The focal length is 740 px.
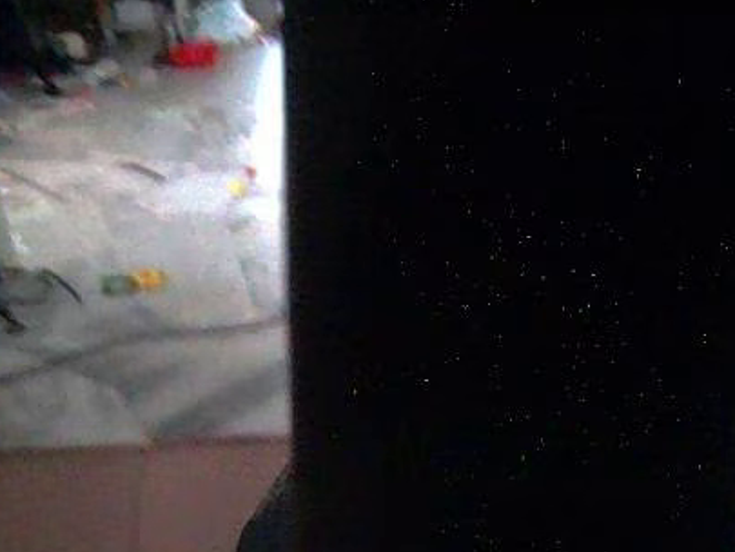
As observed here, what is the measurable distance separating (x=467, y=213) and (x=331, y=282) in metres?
0.012

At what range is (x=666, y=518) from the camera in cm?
6.1

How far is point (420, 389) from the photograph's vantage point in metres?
0.060

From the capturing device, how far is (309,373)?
0.205 feet

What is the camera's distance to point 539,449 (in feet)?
0.196

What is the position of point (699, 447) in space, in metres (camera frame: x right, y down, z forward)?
(0.027, 0.014, 0.058)

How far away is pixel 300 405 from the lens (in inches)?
2.58

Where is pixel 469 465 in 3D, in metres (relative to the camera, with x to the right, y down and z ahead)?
(0.009, 0.016, 0.062)

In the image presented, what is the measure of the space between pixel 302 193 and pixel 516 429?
0.026 meters

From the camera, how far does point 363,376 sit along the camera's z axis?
60 mm

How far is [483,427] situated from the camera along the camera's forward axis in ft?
0.198

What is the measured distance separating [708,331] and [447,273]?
20 millimetres

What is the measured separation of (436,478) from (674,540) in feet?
0.069

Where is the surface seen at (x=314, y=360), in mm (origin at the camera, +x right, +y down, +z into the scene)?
(-4, 7, 61)

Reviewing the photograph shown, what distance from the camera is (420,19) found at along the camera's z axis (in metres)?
0.052

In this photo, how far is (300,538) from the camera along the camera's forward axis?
0.067 metres
